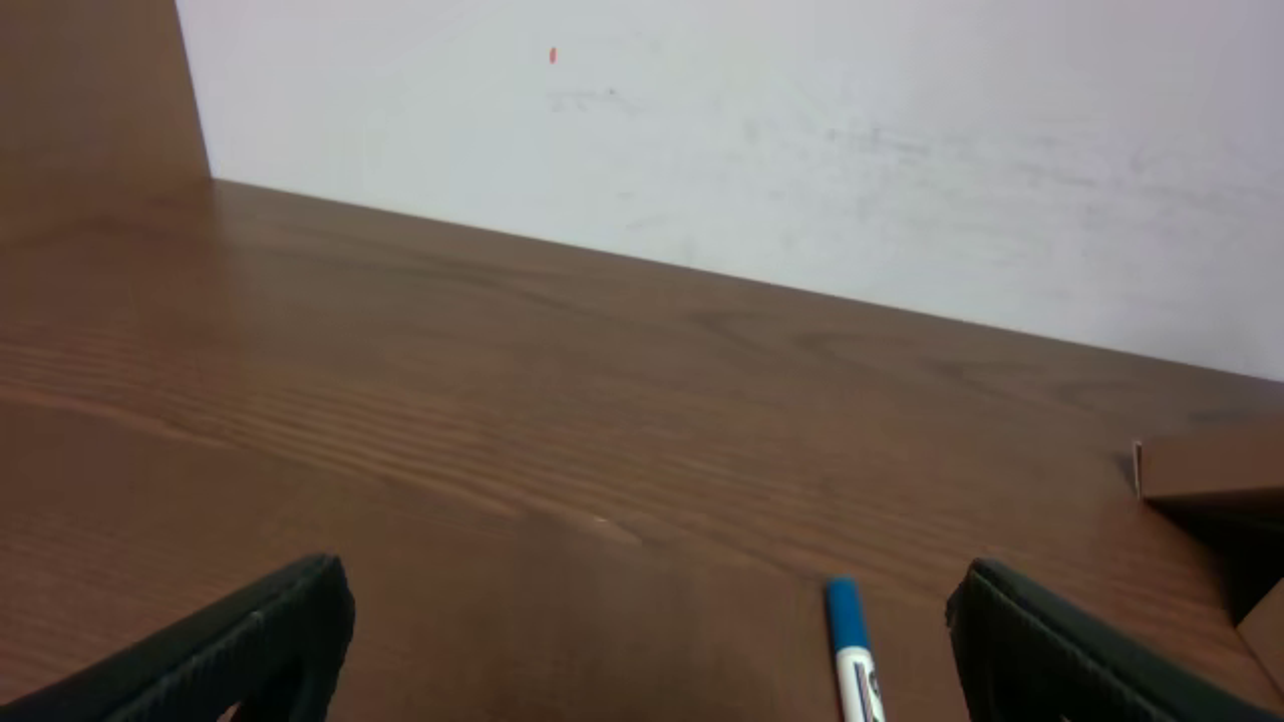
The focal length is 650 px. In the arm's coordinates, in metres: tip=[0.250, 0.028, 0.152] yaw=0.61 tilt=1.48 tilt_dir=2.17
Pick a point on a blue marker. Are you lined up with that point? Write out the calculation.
Blue marker: at (853, 660)
Going straight down, the gripper lands: below the picture
Gap right in the picture ≈ 0.106 m
Gap up in the picture ≈ 0.099 m
Picture right, in the arm's axes = (cos(yaw), sin(yaw)) = (cos(0.61), sin(0.61)) = (0.820, 0.573)
Picture up, in the arm's axes = (-sin(yaw), cos(yaw)) = (-0.573, 0.820)
Move = gap right · picture right + gap up · picture up = 0.106 · (0.820, 0.573) + 0.099 · (-0.573, 0.820) = (0.030, 0.142) m
Target = tip + move = (0.250, 0.028) + (0.030, 0.142) = (0.280, 0.170) m
Distance to move = √(0.030² + 0.142²) = 0.145 m
Lined up (within 0.02 m)? 0.145 ≥ 0.02, so no
